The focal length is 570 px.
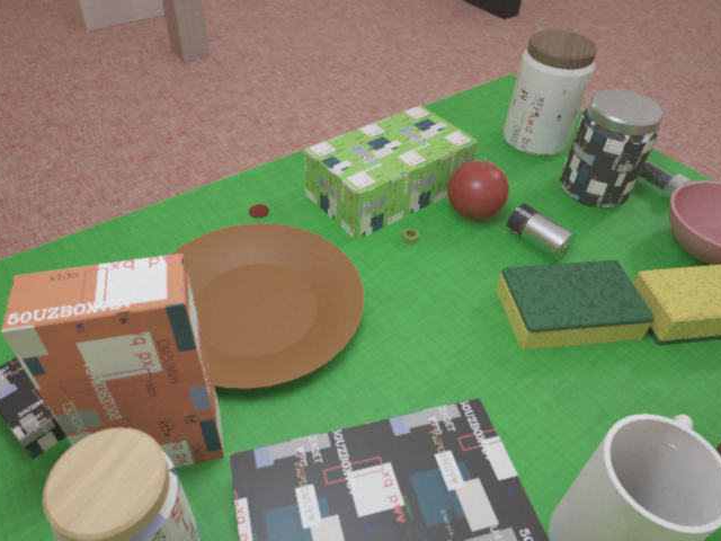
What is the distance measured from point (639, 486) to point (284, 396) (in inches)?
10.18

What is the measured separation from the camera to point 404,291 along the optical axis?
0.543m

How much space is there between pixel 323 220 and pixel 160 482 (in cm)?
37.1

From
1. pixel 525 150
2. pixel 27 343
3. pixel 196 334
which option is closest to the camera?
pixel 27 343

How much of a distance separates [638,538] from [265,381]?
0.266m

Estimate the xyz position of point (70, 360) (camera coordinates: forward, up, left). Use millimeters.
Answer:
(305, -48, 155)

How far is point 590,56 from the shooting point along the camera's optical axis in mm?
633

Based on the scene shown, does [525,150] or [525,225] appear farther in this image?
[525,150]

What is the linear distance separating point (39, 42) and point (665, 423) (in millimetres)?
2612

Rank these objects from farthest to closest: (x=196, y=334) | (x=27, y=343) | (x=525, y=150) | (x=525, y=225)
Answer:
(x=525, y=150)
(x=525, y=225)
(x=196, y=334)
(x=27, y=343)

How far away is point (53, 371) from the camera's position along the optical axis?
308mm

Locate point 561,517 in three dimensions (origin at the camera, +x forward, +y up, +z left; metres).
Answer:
(0.368, -0.158, -0.129)

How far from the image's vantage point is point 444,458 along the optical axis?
0.387 metres

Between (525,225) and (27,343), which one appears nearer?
(27,343)

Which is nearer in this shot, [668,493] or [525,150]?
[668,493]

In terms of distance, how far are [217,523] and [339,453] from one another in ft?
0.308

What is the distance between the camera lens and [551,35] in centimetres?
66.4

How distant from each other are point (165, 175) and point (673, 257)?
143.4cm

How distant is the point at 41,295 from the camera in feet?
0.970

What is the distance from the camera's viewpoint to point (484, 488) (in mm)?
373

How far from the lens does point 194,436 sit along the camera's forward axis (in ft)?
1.267

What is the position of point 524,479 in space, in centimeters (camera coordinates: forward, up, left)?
(41.6, -15.1, -11.9)

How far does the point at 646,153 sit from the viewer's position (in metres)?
0.600
